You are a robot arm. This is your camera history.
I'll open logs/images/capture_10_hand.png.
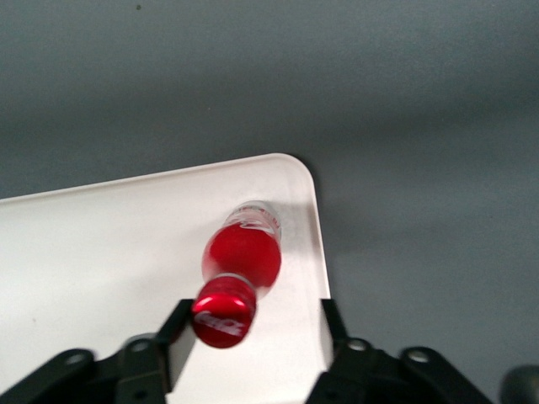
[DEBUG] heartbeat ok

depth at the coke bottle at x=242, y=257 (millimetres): 176
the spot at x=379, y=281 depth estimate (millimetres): 327
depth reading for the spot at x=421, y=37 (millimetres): 297
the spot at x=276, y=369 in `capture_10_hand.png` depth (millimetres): 338
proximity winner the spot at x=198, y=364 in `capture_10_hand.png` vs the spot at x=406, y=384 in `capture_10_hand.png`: spot at x=406, y=384 in `capture_10_hand.png`
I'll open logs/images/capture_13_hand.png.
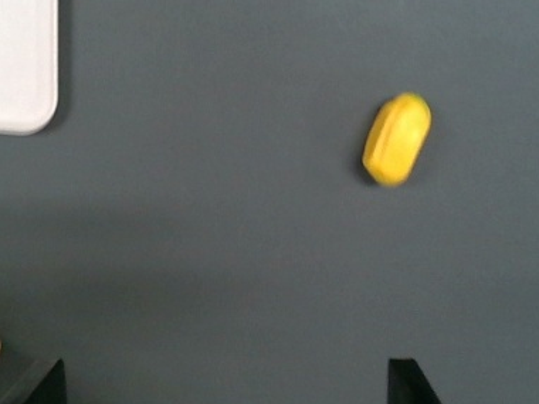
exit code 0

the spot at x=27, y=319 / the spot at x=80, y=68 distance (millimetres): 256
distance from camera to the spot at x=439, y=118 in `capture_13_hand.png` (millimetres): 513
